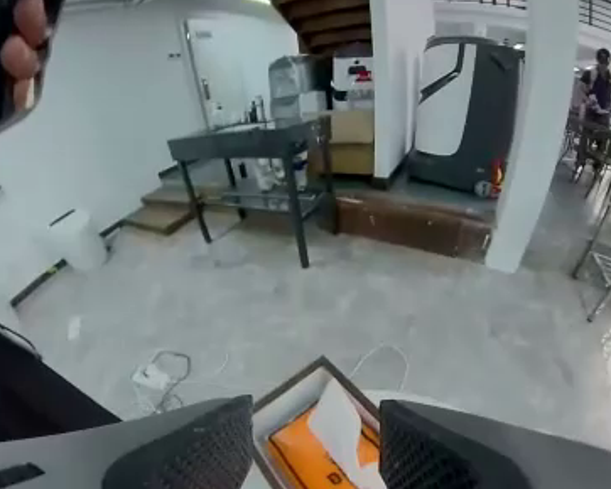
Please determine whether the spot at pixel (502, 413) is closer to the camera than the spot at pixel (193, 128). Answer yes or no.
Yes
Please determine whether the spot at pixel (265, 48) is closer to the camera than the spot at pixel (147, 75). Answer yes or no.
No
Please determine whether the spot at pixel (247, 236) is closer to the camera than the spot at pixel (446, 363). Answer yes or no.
No
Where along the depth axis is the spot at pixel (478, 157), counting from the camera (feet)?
4.9 feet
